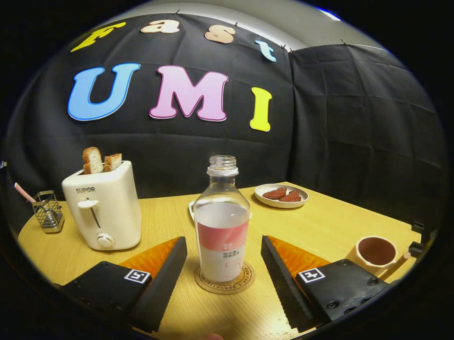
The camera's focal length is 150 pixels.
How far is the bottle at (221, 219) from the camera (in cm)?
15.0
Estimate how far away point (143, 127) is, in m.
0.472
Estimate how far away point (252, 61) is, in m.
0.681
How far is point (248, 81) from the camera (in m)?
0.691
